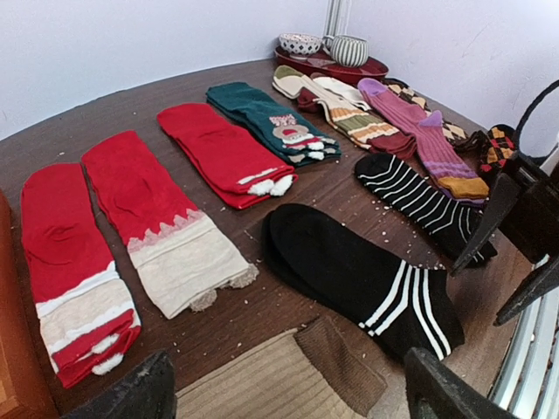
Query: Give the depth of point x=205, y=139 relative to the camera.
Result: ~13.7 in.
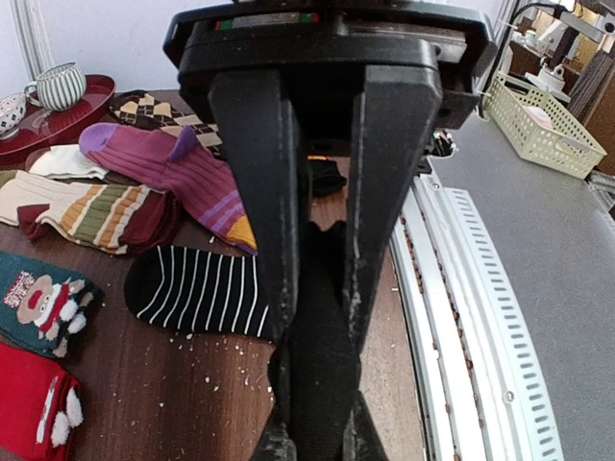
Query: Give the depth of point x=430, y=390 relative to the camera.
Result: ~9.3 in.
